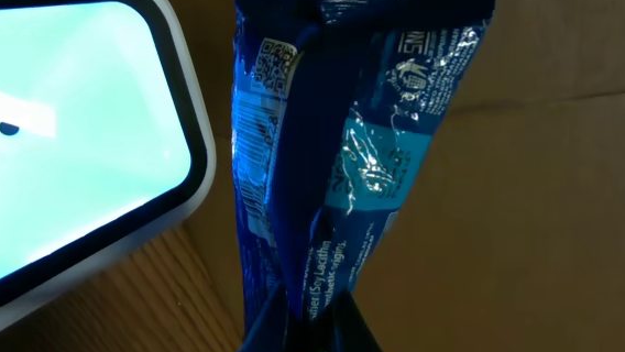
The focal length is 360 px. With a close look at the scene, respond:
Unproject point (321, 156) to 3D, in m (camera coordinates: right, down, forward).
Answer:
(0.002, -0.004, 0.072)

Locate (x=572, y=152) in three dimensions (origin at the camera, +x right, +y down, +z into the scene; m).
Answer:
(0.128, -0.012, 0.174)

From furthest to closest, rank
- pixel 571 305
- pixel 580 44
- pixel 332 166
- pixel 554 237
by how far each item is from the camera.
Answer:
pixel 571 305 > pixel 554 237 > pixel 580 44 > pixel 332 166

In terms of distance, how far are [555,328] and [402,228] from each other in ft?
0.400

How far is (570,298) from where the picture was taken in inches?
8.59

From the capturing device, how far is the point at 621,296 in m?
0.207

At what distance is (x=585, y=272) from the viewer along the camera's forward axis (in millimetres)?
206

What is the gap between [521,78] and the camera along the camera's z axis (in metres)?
0.164

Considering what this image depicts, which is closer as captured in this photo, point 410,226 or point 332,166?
point 332,166

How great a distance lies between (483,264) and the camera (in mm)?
224

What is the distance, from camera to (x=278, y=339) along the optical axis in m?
0.065

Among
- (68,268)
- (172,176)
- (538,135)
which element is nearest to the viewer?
(68,268)

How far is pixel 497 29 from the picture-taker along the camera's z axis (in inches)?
6.19

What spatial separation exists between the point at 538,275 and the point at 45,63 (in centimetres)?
25.9

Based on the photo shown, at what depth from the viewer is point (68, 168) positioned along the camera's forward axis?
10.1 cm

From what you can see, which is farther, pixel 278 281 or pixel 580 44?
pixel 580 44

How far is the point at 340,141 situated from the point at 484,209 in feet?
0.544

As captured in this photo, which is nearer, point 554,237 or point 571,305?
point 554,237

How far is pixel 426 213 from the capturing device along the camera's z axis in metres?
0.217

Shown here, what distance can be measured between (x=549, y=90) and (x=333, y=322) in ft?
0.513

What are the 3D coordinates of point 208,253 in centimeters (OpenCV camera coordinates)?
(-7.7, 5.7, 26.4)

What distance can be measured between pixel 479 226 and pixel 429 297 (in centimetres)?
7.0
